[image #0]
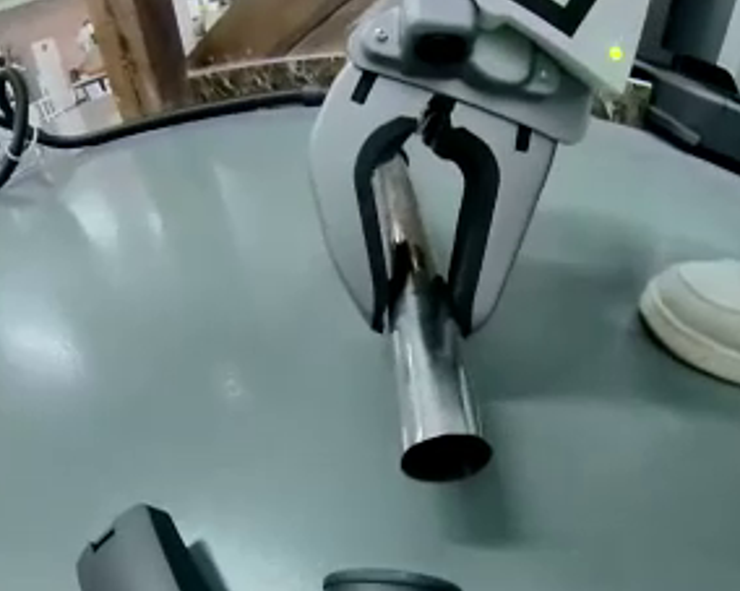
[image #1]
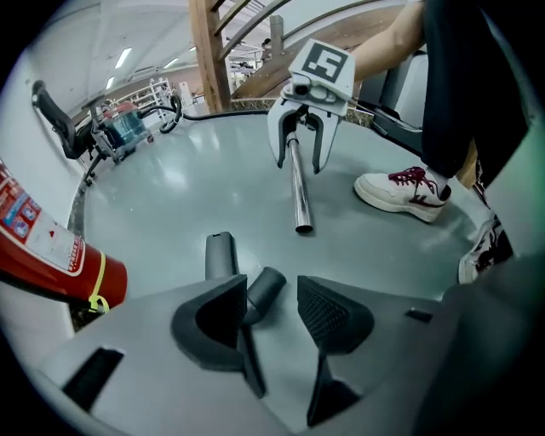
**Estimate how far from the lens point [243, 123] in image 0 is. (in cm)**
87.0

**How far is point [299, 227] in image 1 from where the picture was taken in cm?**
25.0

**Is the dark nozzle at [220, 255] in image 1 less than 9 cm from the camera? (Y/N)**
N.

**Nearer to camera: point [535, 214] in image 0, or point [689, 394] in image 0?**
point [689, 394] in image 0

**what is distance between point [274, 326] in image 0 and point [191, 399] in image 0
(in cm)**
7.8

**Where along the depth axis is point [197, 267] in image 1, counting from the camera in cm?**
20.6

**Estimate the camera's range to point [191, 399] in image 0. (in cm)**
22.5

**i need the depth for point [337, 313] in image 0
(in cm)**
28.3

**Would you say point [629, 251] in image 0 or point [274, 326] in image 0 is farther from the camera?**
point [629, 251] in image 0

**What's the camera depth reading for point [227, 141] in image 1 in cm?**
51.8

